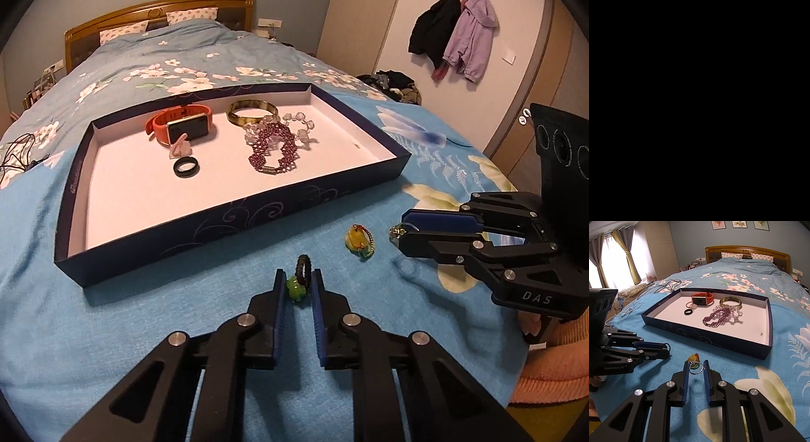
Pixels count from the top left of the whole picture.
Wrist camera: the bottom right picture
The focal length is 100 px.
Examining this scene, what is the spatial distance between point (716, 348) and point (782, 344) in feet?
0.435

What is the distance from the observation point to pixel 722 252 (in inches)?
65.99

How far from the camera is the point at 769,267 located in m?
1.144

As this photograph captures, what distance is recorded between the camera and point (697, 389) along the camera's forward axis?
12.4cm

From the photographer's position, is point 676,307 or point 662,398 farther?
point 676,307

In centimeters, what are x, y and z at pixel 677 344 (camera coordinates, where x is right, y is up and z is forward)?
(-4.2, -2.5, 19.2)

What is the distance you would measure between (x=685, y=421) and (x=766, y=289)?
0.830 m

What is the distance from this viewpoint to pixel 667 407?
2.07 inches

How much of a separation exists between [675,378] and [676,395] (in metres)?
0.019

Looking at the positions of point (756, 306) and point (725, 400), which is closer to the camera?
point (725, 400)

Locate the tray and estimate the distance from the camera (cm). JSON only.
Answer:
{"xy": [769, 329], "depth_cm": 16.4}

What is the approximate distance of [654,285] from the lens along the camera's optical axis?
993mm

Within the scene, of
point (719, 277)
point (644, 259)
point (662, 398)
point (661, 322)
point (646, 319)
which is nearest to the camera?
point (662, 398)

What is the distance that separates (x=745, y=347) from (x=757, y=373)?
0.043 m

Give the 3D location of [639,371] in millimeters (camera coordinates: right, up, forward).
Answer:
(-108, -70, 154)

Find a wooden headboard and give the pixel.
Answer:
[746,252]

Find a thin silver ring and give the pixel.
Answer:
(696, 369)

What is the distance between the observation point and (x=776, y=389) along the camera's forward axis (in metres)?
0.098

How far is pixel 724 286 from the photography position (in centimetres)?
52.2

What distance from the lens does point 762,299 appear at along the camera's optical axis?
24.2 centimetres
